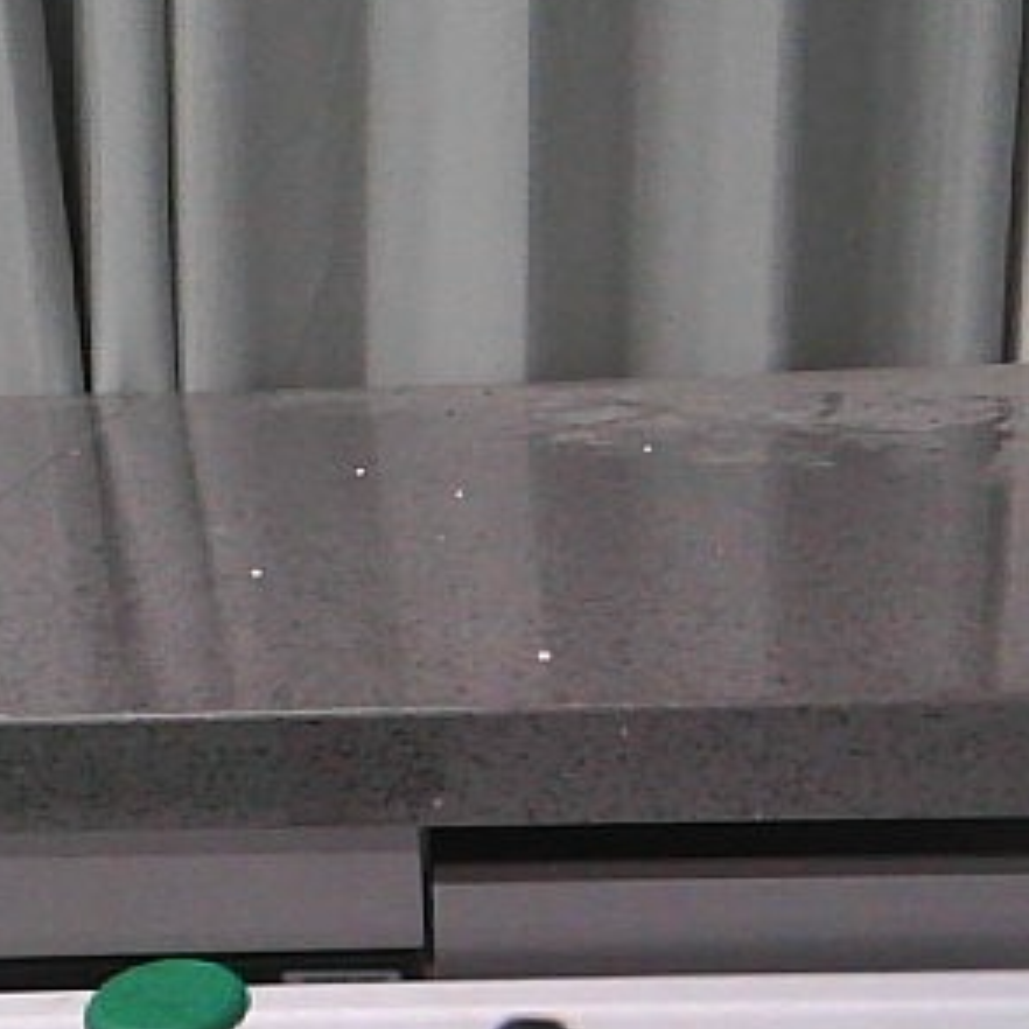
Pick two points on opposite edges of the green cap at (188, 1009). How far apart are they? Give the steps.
Real span ≈ 3.8 cm
Opposite edges: (89, 1009), (246, 1009)
Span in the image = 246 − 89 = 157 px
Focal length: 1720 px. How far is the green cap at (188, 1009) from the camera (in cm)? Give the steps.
Depth = focal length × real span / span in the image = 1720 × 3.8 / 157 = 41.6 cm
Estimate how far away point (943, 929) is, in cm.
56.2
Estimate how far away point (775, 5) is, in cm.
105.5
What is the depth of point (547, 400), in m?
1.061
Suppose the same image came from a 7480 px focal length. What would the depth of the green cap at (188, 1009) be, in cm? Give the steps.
Depth = focal length × real span / span in the image = 7480 × 3.8 / 157 = 181.0 cm
